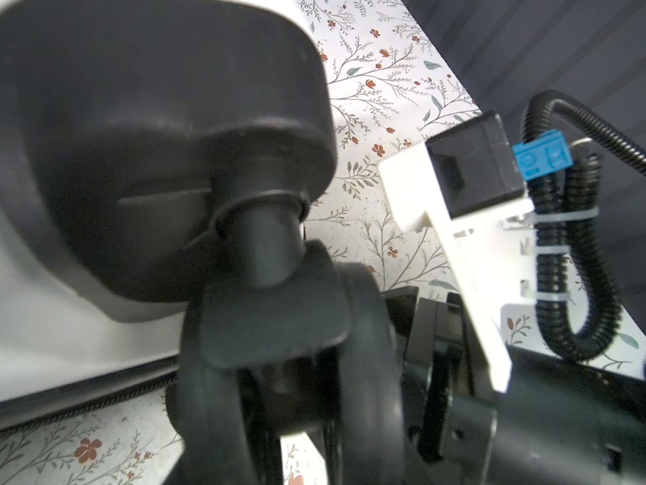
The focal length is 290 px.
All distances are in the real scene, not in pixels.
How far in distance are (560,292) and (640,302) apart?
0.456 meters

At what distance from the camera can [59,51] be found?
4.6cm

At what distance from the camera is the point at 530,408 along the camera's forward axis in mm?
113

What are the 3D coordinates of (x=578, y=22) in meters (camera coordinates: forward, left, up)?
(0.401, -0.322, 0.262)

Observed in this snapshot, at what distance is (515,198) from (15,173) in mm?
134

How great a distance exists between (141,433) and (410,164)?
23.5 centimetres

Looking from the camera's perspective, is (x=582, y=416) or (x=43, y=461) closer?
(x=582, y=416)

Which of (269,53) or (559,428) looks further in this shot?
(559,428)

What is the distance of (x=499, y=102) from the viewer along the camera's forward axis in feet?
1.663

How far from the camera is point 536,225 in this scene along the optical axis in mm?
124

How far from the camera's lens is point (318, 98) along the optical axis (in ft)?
0.214

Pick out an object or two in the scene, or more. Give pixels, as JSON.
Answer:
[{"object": "caster", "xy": [266, 328]}]

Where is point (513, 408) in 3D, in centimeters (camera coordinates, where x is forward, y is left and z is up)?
(11.4, -6.7, -5.5)

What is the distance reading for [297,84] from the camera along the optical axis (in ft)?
0.203

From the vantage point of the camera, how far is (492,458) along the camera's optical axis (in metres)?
0.112

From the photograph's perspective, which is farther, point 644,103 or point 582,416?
point 644,103

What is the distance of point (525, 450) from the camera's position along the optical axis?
0.110 meters

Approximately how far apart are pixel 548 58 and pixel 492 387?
0.506 m
